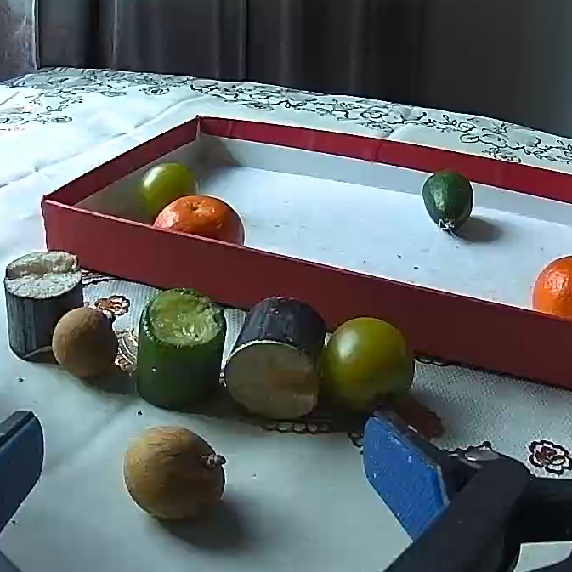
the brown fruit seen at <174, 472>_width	2.9 cm
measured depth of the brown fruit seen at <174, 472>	17.7 cm
